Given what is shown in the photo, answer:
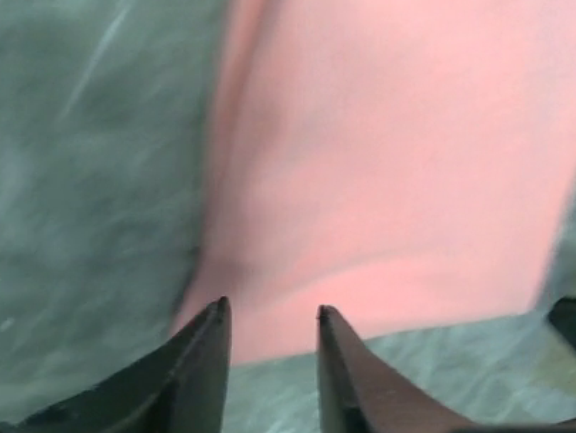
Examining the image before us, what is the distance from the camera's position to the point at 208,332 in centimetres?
11.7

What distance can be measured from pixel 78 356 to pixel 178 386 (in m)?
0.120

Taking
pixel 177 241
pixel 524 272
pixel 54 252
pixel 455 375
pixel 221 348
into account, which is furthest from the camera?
pixel 455 375

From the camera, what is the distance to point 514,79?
0.256m

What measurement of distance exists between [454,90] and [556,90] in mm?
77

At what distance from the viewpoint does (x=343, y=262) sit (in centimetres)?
23.1

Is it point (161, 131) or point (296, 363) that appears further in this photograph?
point (296, 363)

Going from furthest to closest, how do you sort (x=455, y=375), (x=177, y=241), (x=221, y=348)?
(x=455, y=375), (x=177, y=241), (x=221, y=348)

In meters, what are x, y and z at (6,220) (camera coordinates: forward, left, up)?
(0.163, 0.082, -0.001)

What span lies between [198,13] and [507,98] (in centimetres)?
15.3

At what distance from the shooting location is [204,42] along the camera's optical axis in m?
0.180

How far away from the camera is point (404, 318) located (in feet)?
0.870

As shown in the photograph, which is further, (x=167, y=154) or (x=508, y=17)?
(x=508, y=17)

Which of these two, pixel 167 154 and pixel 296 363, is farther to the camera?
pixel 296 363

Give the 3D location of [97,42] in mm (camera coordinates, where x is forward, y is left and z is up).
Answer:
(162, 54, 50)

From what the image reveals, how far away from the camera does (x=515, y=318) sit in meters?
0.367

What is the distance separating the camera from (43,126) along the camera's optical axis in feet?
0.529

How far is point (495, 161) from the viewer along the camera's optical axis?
0.875 feet

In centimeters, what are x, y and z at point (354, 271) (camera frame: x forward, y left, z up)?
(23.6, -2.8, -2.3)

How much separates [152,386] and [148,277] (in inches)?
4.50

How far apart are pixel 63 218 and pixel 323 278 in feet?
0.340

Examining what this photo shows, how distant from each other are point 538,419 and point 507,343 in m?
0.133

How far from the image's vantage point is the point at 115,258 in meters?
0.188
